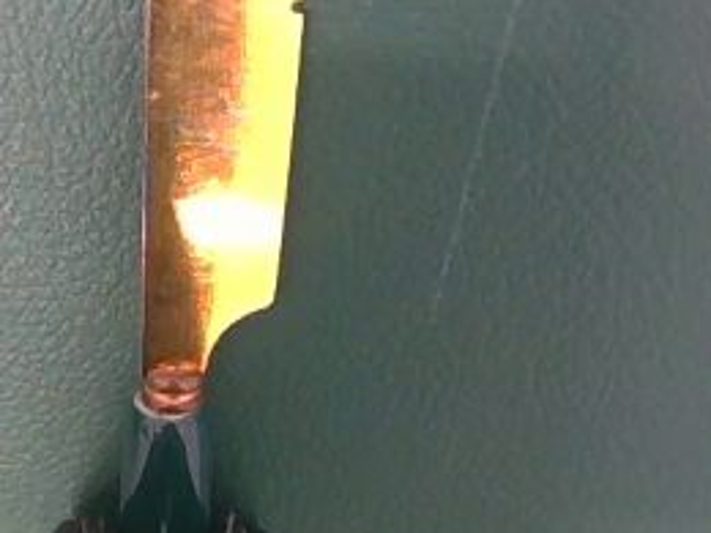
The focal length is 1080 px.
camera range to the point at (373,154) (inches): 4.8
the point at (406,214) z distance from camera (inches): 4.9
distance from camera to the point at (318,438) (inches): 5.4
depth of the point at (542,255) (inches): 5.1
camera-to-point at (373,211) distance (inches): 4.9
